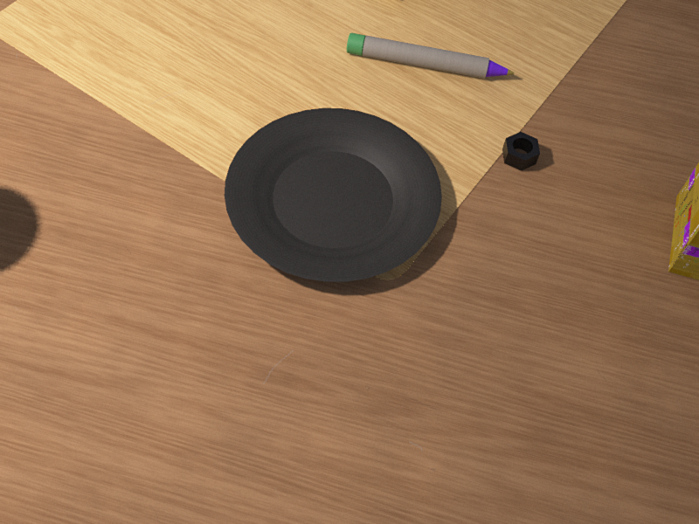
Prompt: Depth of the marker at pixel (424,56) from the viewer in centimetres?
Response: 68.6 centimetres

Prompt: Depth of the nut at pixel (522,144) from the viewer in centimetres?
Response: 65.1 centimetres

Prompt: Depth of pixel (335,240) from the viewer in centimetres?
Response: 59.5 centimetres

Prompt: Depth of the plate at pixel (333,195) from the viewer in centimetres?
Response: 61.7 centimetres

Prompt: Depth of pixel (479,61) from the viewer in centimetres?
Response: 68.3 centimetres

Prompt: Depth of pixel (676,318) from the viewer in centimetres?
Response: 58.0 centimetres

